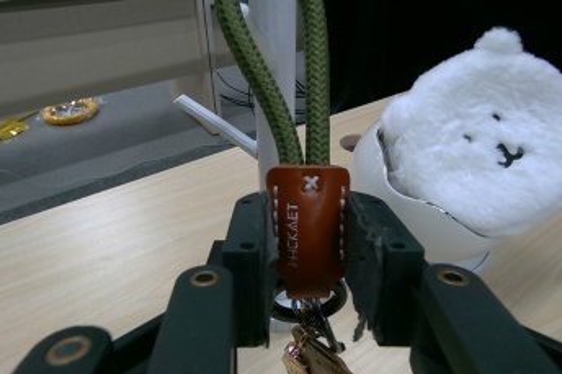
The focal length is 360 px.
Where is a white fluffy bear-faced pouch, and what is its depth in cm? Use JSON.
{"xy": [484, 151], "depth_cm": 24.3}
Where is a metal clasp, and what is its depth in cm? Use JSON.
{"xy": [312, 319], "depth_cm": 9.5}
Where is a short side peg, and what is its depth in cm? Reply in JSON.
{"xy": [211, 120], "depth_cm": 18.6}
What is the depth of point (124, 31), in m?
1.306
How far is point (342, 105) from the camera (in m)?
1.510
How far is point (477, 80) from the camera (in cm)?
24.7
